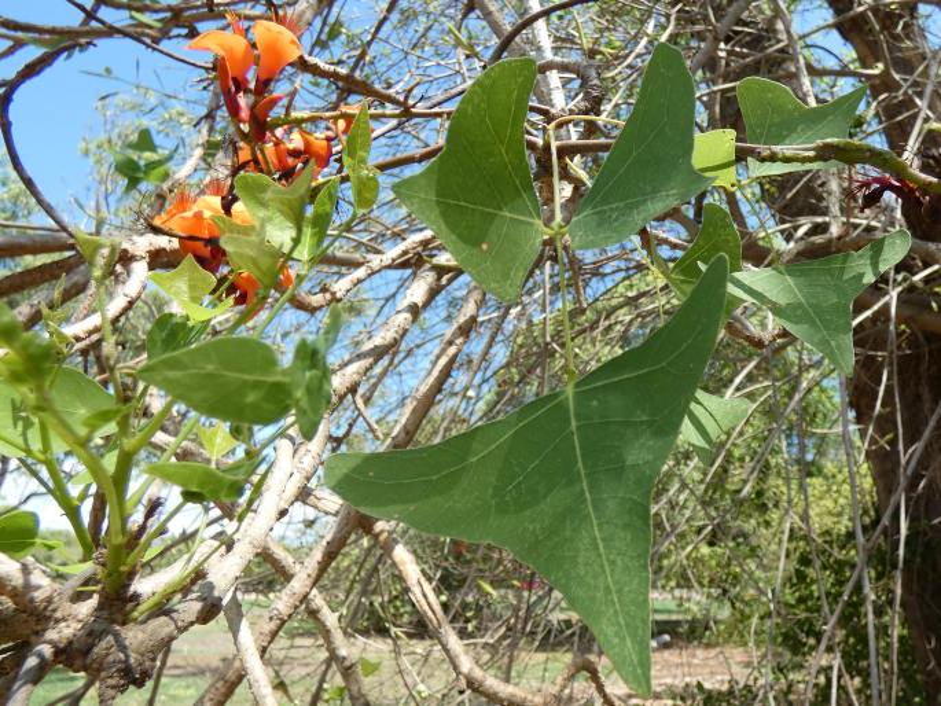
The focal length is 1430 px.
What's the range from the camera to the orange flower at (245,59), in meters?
Roughly 0.467 metres.
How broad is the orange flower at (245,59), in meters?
Roughly 0.034 metres.
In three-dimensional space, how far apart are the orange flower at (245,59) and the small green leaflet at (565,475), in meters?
Roughly 0.211 metres.
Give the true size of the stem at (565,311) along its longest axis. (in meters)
Roughly 0.038 metres.
